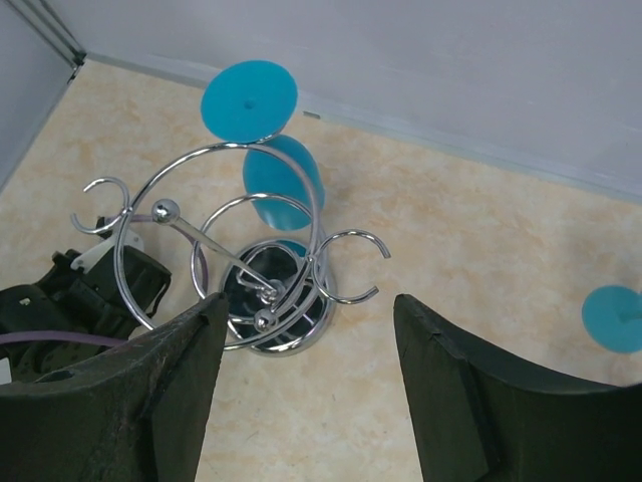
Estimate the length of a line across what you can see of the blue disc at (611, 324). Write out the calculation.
Physical size ≈ 7.3 cm
Edge pixels: (611, 285), (611, 350)
Apparent size = 350 − 285 = 65 px
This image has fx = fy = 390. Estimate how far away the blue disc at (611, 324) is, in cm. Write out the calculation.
Depth = focal length × physical size / apparent size = 390 × 7.3 / 65 = 43.8 cm
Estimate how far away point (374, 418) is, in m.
0.437
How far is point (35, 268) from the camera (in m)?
0.546
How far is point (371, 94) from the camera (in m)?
0.521
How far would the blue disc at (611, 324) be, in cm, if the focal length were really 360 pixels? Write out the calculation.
Depth = focal length × physical size / apparent size = 360 × 7.3 / 65 = 40.4 cm
